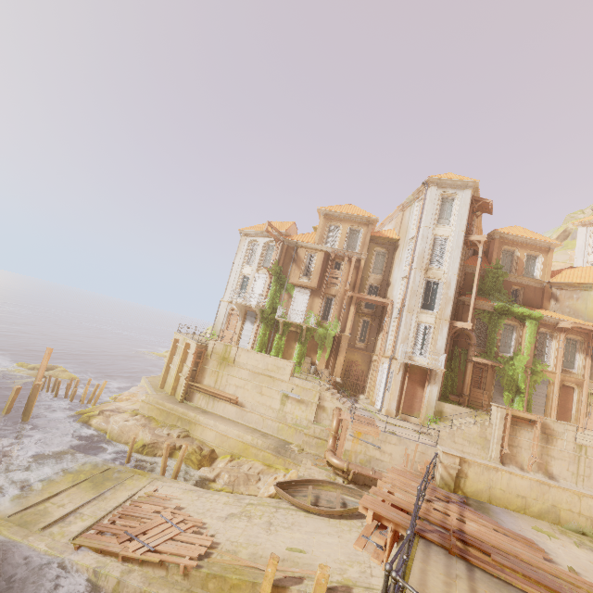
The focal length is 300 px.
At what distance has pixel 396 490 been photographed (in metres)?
8.30

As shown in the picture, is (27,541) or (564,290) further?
(564,290)

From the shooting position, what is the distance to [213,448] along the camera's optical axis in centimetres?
2183

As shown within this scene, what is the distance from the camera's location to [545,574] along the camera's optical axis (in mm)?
6055

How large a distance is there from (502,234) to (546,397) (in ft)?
49.6

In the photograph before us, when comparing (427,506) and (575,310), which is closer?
(427,506)

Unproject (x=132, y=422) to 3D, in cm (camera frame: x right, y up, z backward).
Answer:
(-1258, -960, -2267)

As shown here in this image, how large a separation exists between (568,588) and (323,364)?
2284cm

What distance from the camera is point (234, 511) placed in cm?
1518

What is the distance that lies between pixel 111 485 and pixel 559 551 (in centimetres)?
1951

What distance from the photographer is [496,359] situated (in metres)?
25.1

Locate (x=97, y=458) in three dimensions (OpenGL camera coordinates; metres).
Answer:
(-12.80, -10.41, -19.09)

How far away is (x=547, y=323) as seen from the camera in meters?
25.5

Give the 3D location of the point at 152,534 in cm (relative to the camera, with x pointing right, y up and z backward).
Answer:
(-612, -1010, -1260)

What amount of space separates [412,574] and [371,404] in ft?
72.8

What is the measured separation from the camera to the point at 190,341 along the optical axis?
90.9 ft

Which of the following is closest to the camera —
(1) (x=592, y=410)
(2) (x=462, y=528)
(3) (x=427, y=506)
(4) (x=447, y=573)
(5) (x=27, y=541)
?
(4) (x=447, y=573)

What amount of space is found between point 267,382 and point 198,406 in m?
6.36

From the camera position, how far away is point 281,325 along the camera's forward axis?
29.0m

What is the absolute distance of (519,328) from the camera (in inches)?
1012

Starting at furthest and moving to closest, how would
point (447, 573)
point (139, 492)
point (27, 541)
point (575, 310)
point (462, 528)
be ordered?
point (575, 310)
point (139, 492)
point (27, 541)
point (462, 528)
point (447, 573)

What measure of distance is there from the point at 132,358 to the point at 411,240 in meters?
56.5
